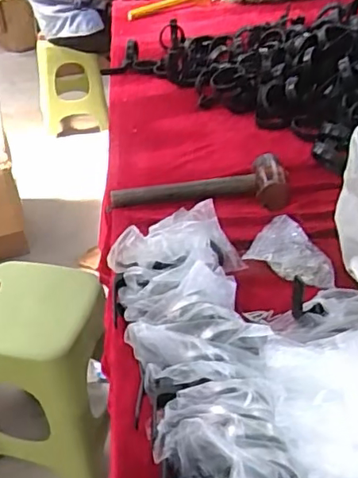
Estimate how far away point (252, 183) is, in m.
0.927
